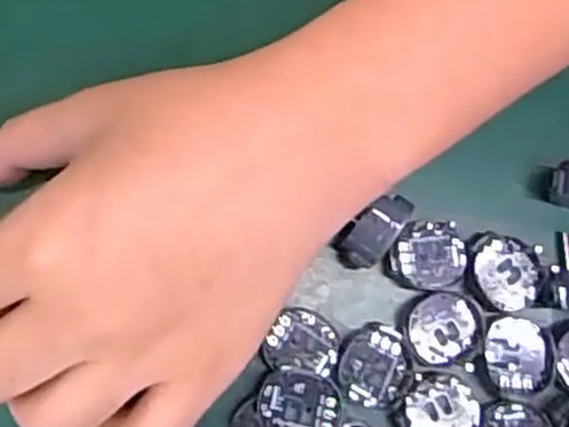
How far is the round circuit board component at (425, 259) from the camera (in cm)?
28.9
